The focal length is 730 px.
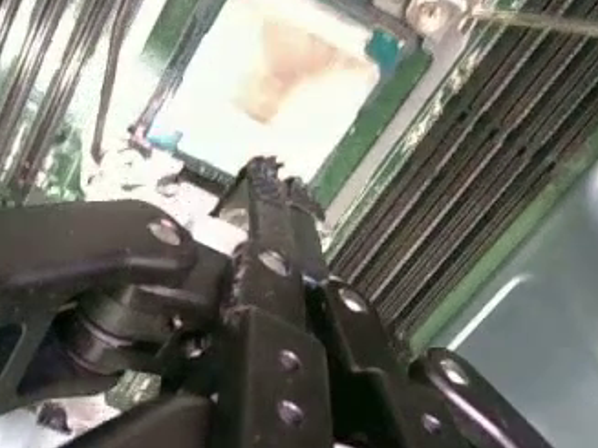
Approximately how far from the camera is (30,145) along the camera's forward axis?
189 mm

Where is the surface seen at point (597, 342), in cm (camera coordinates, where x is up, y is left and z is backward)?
(-3.0, -7.3, -18.7)

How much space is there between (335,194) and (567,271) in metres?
0.066

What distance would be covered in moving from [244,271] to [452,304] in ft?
0.432

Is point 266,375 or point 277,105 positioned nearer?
point 266,375

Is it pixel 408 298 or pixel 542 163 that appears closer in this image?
pixel 542 163

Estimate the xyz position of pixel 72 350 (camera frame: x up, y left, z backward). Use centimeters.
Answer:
(-1.9, 3.4, -10.4)

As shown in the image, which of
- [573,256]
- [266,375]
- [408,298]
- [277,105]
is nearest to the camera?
[266,375]

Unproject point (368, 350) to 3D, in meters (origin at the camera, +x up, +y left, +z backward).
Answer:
(-0.019, -0.010, -0.113)

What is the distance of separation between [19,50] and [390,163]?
0.102 meters

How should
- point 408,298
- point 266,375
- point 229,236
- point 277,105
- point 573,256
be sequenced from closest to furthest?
point 266,375
point 229,236
point 277,105
point 573,256
point 408,298

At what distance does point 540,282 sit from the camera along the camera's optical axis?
0.699 ft

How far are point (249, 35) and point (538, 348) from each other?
0.371 ft

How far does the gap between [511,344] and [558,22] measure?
3.44 inches

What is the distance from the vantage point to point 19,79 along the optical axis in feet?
0.586

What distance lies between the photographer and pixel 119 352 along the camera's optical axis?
0.105m

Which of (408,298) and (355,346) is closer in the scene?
(355,346)

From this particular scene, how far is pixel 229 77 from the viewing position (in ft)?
0.589

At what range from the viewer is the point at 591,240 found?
204 mm

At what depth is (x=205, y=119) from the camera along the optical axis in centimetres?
18.5

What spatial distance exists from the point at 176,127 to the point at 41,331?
0.100m

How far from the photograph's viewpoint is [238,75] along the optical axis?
18.0 centimetres

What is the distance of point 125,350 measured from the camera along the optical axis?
0.106 m
